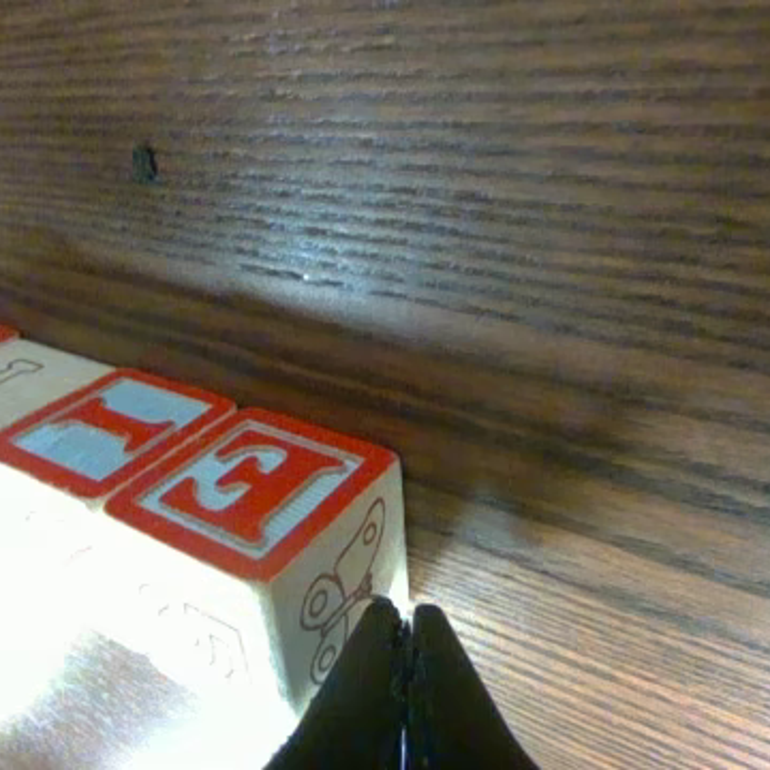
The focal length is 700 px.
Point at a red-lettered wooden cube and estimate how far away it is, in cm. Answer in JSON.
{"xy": [266, 510], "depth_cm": 9.0}
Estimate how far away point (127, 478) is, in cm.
9.8
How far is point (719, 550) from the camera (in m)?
0.079
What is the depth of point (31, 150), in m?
0.114
